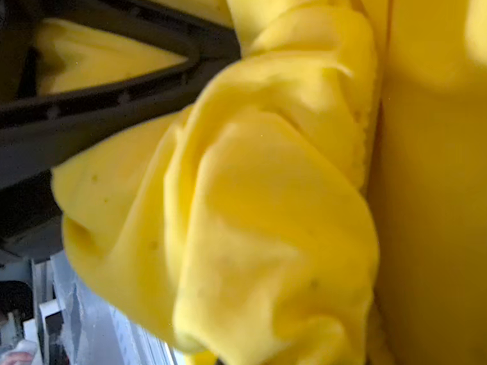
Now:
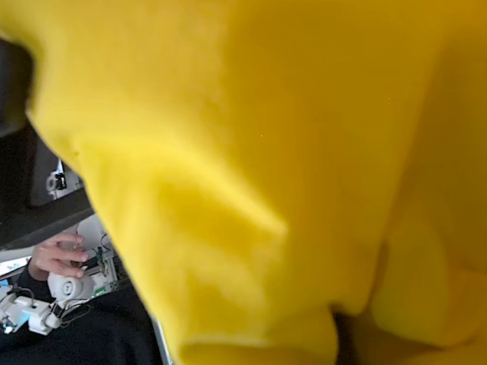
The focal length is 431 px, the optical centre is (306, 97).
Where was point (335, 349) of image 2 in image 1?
moved
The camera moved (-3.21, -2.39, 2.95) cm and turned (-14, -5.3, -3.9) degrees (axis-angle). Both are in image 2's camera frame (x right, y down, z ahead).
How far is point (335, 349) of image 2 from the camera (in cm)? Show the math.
Same point in image 1: it moved, so can't triangulate
Depth ≈ 7.5 cm
